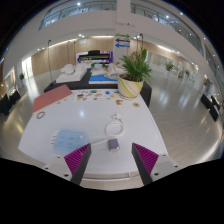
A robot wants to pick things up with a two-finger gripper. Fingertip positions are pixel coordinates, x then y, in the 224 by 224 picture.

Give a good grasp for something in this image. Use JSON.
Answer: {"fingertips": [[110, 155], [113, 137]]}

